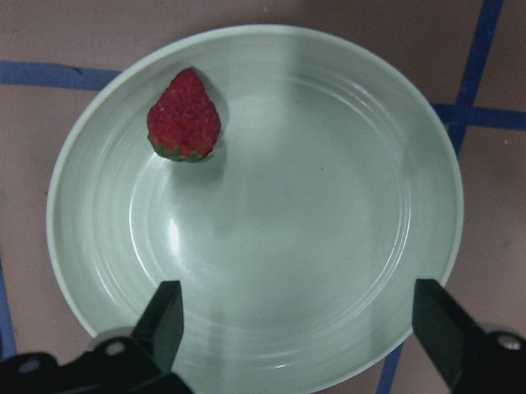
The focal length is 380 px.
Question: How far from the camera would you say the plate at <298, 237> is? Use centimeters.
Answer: The camera is 20.3 centimeters from the plate at <298, 237>.

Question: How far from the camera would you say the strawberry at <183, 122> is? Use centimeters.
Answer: The camera is 16.0 centimeters from the strawberry at <183, 122>.

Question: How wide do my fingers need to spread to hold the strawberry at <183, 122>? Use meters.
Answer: Looks like 0.032 meters.

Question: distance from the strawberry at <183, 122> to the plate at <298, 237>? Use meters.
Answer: Somewhere around 0.085 meters.

